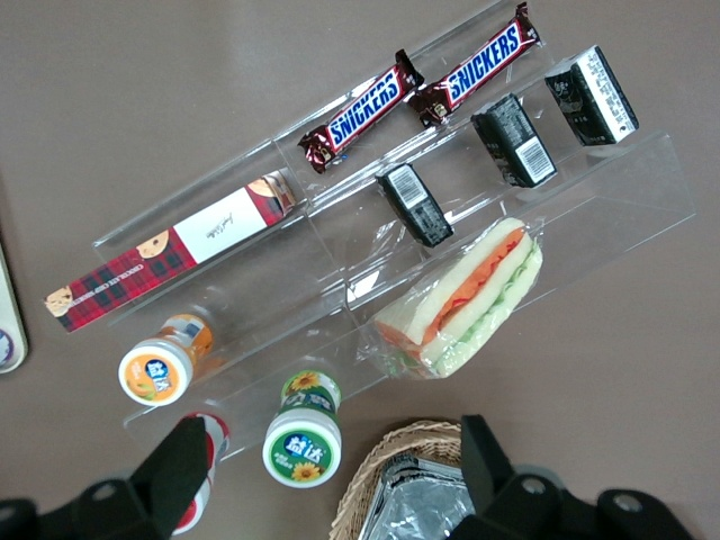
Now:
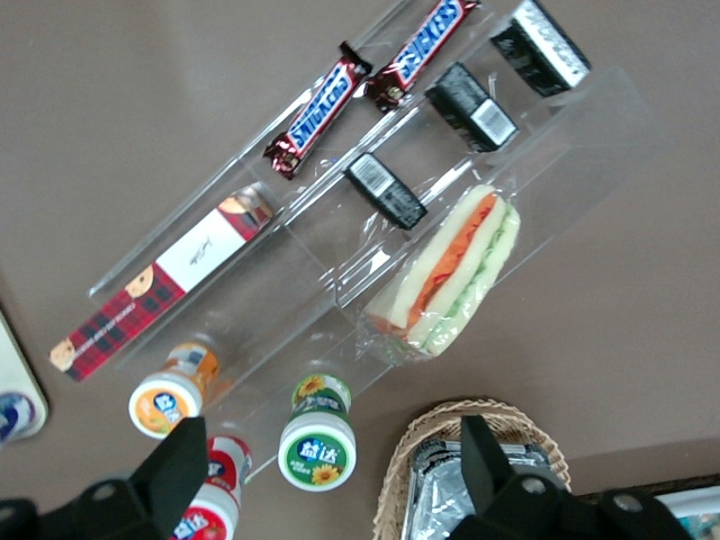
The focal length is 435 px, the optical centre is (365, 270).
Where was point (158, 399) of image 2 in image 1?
[150, 365]
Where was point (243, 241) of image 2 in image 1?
[264, 225]
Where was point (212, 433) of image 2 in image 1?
[195, 409]
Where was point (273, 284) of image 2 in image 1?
[280, 271]
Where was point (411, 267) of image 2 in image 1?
[432, 285]
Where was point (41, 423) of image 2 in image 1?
[17, 363]
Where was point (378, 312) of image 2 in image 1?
[391, 323]
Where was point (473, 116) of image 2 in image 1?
[517, 150]
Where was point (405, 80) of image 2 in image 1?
[453, 99]
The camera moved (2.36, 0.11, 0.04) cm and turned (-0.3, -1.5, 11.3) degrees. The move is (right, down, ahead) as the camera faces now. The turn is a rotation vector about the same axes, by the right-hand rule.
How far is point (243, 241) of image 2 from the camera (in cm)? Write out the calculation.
In image 1: (264, 225)
Lens distortion: small
Without the rotation = (264, 225) rotated by (0.3, 1.5, -11.3) degrees = (269, 242)
Disparity in x = 269 - 243 = 26 px
Pixels from centre = 269 - 365 = -96 px
Depth = (focal length * move right - pixels from centre * move ahead) / disparity = (435 * 2.36 - (-96) * 0.04) / 26 = (1026.6 - (-3.84)) / 26 = 1030.44 / 26 = 39.6 cm
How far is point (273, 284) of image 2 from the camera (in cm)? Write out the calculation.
In image 1: (280, 271)
Lens distortion: small
Without the rotation = (280, 271) rotated by (0.3, 1.5, -11.3) degrees = (293, 284)
Disparity in x = 293 - 273 = 20 px
Pixels from centre = 293 - 365 = -72 px
Depth = (focal length * move right - pixels from centre * move ahead) / disparity = (435 * 2.36 - (-72) * 0.04) / 20 = (1026.6 - (-2.88)) / 20 = 1029.48 / 20 = 51.5 cm
